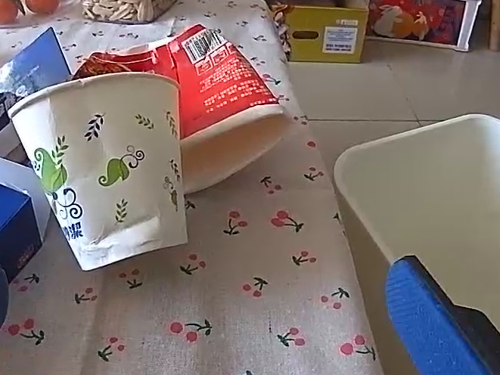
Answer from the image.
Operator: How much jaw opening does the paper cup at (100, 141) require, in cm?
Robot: 6.7 cm.
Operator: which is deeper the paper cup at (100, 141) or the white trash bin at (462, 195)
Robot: The white trash bin.
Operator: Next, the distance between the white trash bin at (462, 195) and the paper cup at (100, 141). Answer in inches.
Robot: 16.7 in.
